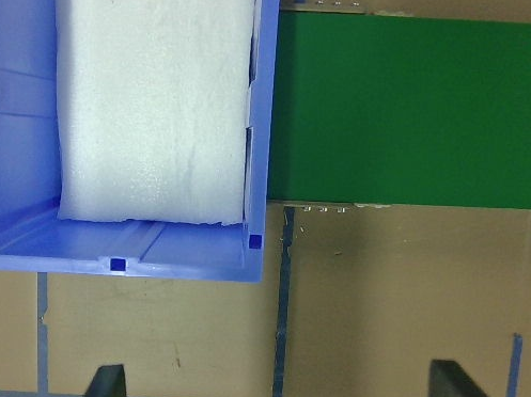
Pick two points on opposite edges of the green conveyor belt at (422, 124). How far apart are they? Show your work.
Physical span ≈ 14.6 cm
Endpoints: (420, 204), (427, 19)
Span in the image = √((427 − 420)² + (204 − 19)²) = 185 px
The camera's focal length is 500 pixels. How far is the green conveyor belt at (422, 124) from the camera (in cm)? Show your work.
Distance from the camera = focal length × physical span ÷ span in the image = 500 × 14.6 ÷ 185 = 39.5 cm
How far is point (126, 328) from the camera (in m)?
0.499
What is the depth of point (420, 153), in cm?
40.2
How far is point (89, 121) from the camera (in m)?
0.436
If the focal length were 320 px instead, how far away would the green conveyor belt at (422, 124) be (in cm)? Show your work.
Distance from the camera = focal length × physical span ÷ span in the image = 320 × 14.6 ÷ 185 = 25.3 cm
